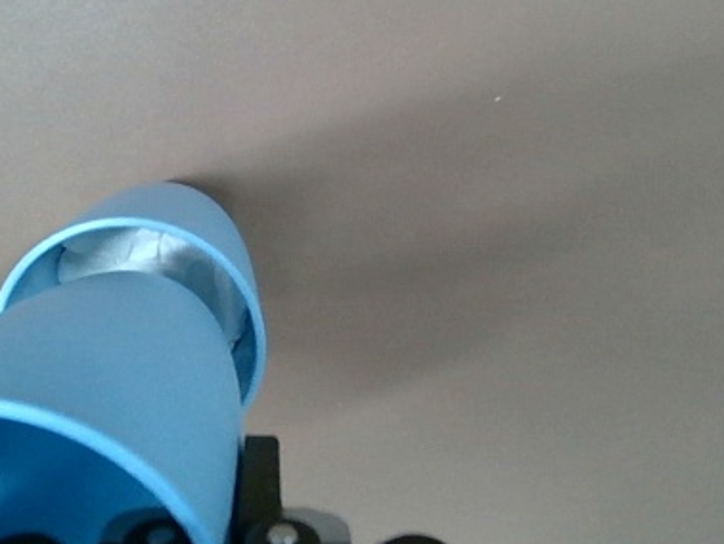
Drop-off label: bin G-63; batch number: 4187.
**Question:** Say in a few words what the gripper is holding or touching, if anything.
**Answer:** Possibly a blue cup; contact isn't clear

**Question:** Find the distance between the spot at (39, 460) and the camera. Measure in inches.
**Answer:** 7.1

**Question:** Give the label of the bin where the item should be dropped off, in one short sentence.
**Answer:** The item should go to bin G-63.

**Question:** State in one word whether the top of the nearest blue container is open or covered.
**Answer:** Open

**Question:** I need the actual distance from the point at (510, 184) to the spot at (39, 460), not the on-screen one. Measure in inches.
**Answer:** 8.6

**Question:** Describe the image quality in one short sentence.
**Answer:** The image is somewhat soft and grainy, with dull lighting and a broad shadow across the surface.

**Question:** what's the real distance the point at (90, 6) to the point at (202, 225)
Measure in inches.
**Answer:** 4.4

